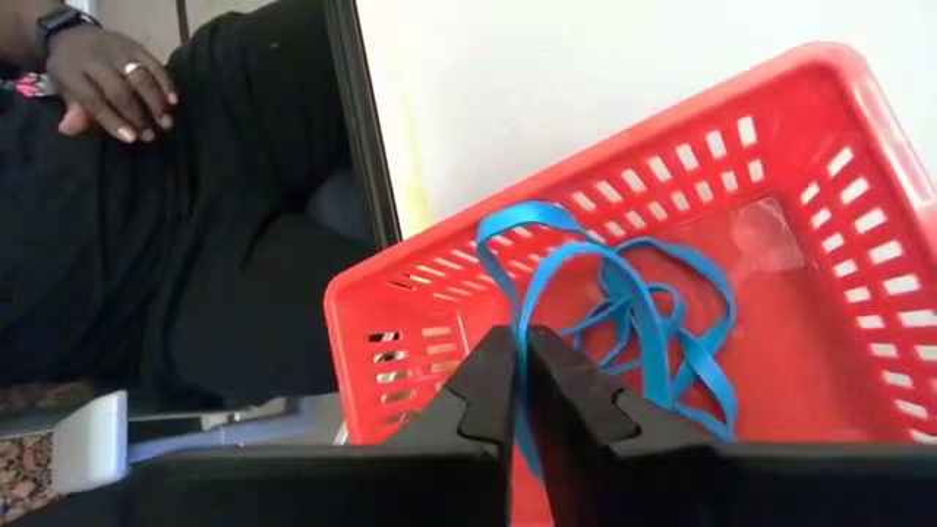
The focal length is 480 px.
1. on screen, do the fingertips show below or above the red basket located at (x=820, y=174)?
below
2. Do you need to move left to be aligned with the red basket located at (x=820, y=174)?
no
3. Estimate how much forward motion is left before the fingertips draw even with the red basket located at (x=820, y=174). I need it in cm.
1.7
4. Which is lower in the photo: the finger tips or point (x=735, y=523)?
point (x=735, y=523)
